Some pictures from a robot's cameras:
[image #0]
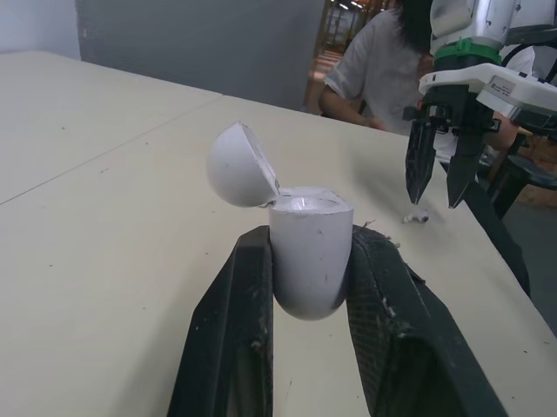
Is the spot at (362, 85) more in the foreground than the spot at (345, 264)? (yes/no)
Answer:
no
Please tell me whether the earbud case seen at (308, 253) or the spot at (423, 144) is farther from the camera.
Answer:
spot at (423, 144)
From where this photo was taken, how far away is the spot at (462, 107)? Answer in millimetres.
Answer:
280
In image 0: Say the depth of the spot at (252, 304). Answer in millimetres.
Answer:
63
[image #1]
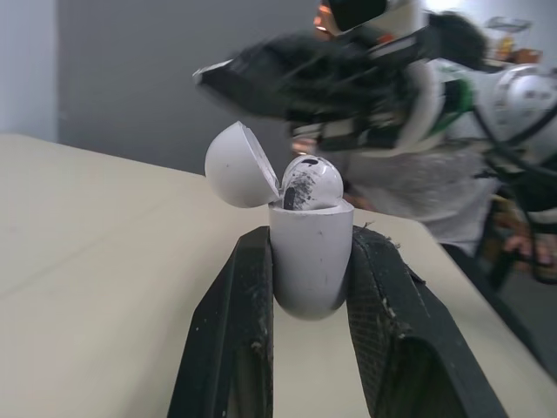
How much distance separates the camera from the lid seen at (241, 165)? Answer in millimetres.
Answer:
78
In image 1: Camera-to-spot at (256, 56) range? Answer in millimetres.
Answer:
113
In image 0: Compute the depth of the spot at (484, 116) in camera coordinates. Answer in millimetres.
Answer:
286
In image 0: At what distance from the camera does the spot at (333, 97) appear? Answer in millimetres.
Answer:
1002
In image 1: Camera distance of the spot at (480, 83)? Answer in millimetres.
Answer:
218
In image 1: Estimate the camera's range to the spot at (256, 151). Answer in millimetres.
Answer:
81
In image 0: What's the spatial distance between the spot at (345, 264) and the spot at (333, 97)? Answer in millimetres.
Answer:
994
